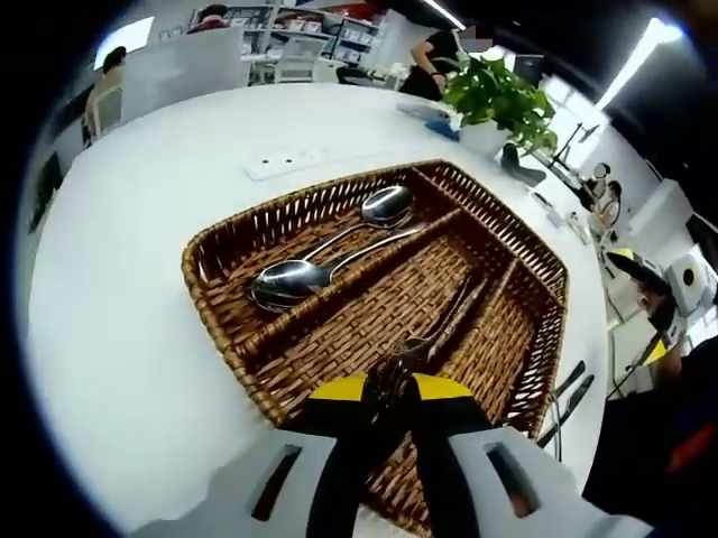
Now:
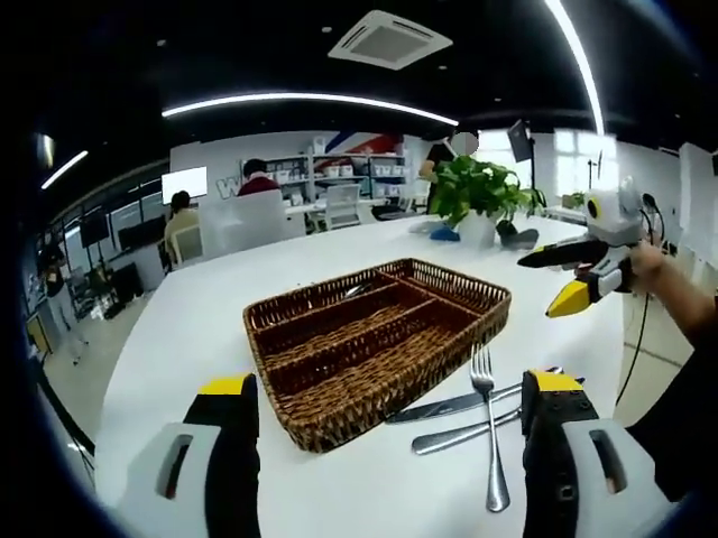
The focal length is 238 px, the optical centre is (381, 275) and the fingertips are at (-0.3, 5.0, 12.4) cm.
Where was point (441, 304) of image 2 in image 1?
[522, 270]
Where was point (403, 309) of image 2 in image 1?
[464, 258]
